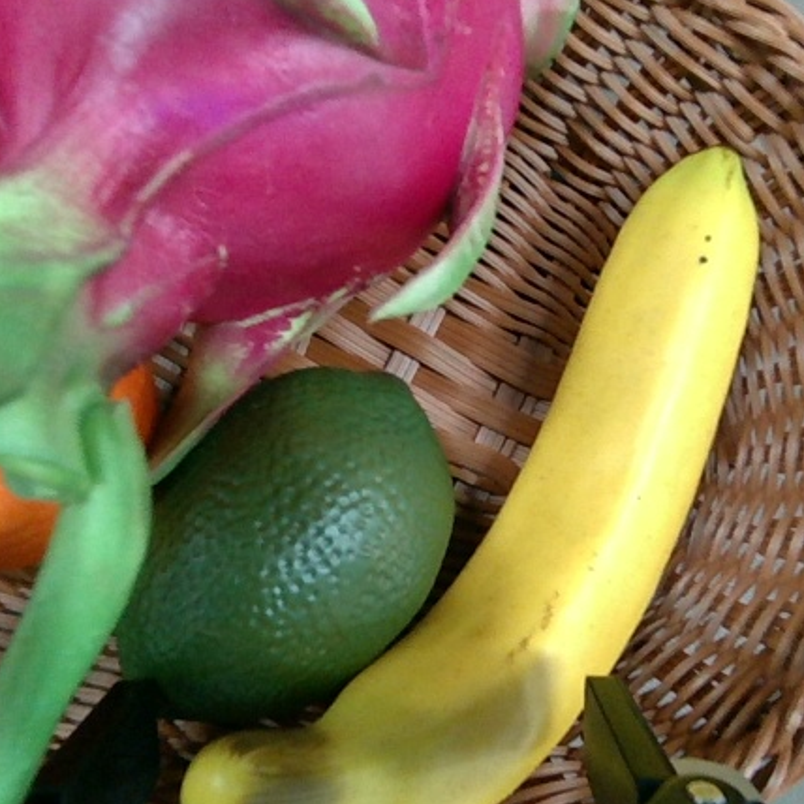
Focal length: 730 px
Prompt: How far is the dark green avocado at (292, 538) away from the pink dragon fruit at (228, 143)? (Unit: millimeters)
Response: 69mm

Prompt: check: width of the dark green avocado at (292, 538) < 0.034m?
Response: No

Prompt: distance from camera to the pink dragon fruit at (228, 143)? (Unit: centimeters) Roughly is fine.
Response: 12cm

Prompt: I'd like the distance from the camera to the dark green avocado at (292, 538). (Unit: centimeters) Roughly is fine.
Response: 14cm

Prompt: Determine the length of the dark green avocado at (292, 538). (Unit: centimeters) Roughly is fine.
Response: 8cm

